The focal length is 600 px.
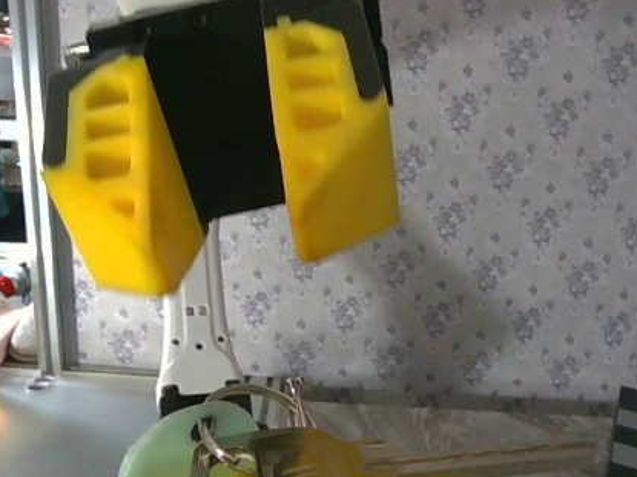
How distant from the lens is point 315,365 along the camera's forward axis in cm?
79.0

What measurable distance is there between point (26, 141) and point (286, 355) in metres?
0.412

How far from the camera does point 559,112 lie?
0.708 meters

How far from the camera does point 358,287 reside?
762 millimetres

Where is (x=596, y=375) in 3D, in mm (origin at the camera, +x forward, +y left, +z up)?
(792, -367, -181)

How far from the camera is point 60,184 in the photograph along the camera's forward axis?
0.131m

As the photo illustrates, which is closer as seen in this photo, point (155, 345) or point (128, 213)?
point (128, 213)

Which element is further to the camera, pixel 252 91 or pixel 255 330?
pixel 255 330

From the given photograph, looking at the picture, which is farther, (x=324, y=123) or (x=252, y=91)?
(x=252, y=91)

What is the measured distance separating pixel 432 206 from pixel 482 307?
150mm

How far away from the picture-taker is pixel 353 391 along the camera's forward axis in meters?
0.799

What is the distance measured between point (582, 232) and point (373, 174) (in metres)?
0.685

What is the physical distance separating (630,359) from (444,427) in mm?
282

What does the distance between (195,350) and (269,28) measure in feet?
1.111

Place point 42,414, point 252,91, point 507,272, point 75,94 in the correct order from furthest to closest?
point 507,272 > point 42,414 > point 252,91 > point 75,94

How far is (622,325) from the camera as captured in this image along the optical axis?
77.4 centimetres

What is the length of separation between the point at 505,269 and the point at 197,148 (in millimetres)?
632

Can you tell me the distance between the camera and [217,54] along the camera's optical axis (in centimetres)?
17.6

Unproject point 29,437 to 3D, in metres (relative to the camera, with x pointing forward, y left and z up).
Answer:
(0.626, 0.309, -0.214)

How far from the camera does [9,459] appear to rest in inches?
23.20

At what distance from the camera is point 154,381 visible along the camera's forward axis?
764 millimetres

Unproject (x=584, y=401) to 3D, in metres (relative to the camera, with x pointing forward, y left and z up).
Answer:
(0.801, -0.356, -0.219)

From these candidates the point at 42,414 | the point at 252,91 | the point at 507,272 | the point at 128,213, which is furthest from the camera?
the point at 507,272
